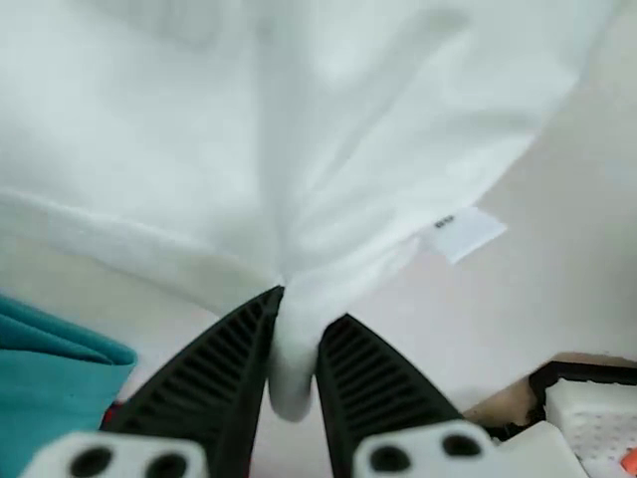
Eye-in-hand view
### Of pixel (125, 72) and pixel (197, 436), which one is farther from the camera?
pixel (125, 72)

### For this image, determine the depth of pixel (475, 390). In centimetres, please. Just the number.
21.4

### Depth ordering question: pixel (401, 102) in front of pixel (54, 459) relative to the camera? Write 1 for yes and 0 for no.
0

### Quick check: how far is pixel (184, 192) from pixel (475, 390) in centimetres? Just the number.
16.2

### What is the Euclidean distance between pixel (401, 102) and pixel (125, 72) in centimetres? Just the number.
7.8

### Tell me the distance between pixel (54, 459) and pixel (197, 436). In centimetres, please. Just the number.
2.2

